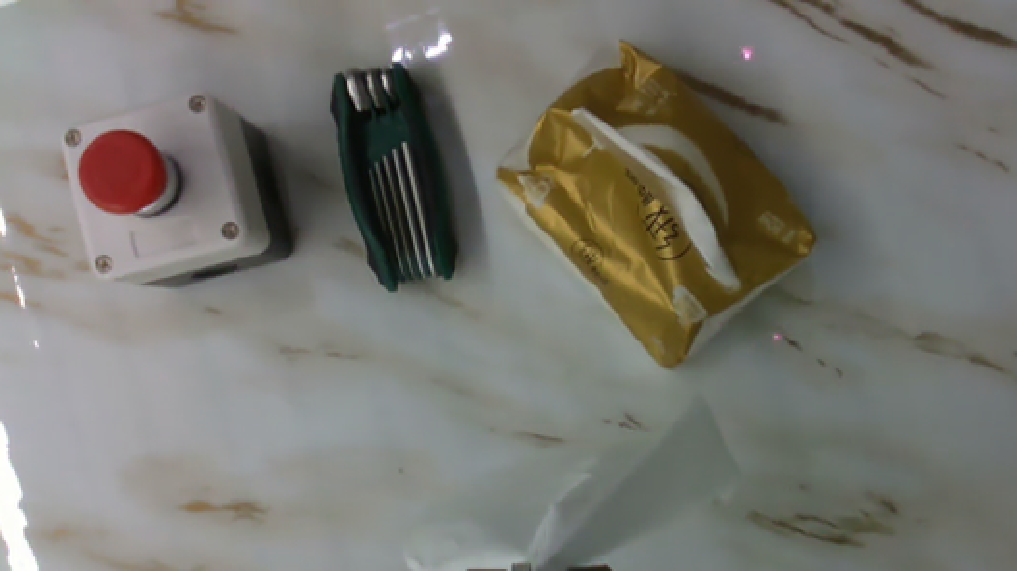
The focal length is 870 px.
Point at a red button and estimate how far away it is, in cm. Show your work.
Position in the image: (159, 184)
Edge pixels: (91, 141), (153, 203)
Apparent span = sqrt((153 - 91)^2 + (203 - 141)^2) = 88 px
Physical span: about 3.5 cm
Distance from the camera = focal length * physical span / apparent span = 870 * 3.5 / 88 = 34.6 cm
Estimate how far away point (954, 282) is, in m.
0.44
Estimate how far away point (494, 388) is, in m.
0.45
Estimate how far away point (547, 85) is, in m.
0.45
